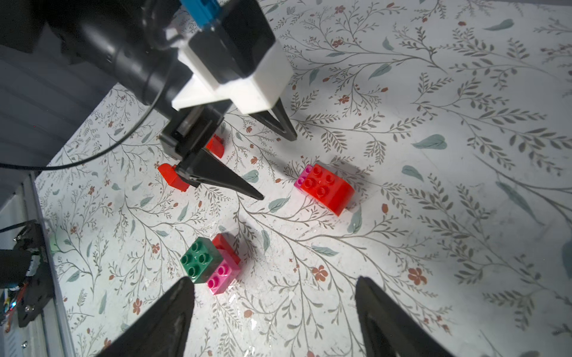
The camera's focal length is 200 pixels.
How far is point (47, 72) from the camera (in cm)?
47.9
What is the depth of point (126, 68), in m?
0.17
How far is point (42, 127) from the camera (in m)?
0.52
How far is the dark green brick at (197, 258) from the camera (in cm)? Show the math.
True span ≈ 3.6 cm
Opposite edges: (187, 250), (213, 270)
Span in the image = √((213 - 187)² + (270 - 250)²) = 33 px
Distance from the camera = focal length × true span / span in the image = 200 × 3.6 / 33 = 21.8 cm
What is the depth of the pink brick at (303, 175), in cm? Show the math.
True span ≈ 3.1 cm
Opposite edges: (296, 188), (309, 165)
Span in the image = √((309 - 296)² + (188 - 165)²) = 26 px
Distance from the camera = focal length × true span / span in the image = 200 × 3.1 / 26 = 23.8 cm
